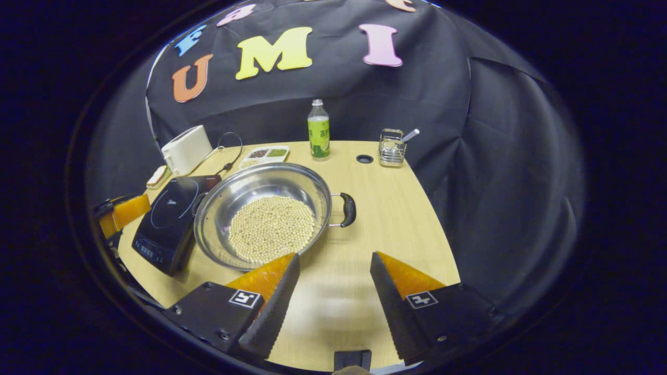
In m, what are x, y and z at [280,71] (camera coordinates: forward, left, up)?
(0.499, 0.230, 0.577)

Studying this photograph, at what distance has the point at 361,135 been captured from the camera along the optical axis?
71.6 cm

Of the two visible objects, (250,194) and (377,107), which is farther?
(377,107)

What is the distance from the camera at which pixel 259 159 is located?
1.656 ft

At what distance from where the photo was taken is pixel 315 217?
0.319 metres

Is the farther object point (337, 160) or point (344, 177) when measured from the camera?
point (337, 160)

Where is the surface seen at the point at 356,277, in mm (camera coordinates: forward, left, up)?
(238, -35, -160)

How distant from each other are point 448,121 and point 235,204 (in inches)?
36.04

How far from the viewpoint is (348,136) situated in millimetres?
723

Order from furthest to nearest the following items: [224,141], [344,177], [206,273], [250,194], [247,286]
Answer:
[224,141]
[344,177]
[250,194]
[206,273]
[247,286]

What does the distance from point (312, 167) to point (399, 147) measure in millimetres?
265

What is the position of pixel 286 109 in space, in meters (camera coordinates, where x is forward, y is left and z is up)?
(0.626, 0.213, 0.409)

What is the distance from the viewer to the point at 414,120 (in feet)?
2.072

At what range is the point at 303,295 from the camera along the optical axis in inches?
8.38

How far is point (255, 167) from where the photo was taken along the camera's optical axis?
351 mm

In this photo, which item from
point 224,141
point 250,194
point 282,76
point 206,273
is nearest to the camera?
point 206,273

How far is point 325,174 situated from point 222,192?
10.98 inches

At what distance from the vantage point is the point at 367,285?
226 millimetres

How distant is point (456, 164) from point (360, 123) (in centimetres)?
54.9

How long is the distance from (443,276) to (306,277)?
0.245m

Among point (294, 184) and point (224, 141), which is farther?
point (224, 141)

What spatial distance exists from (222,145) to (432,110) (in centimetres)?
102.6

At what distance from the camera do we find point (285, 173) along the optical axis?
14.07 inches
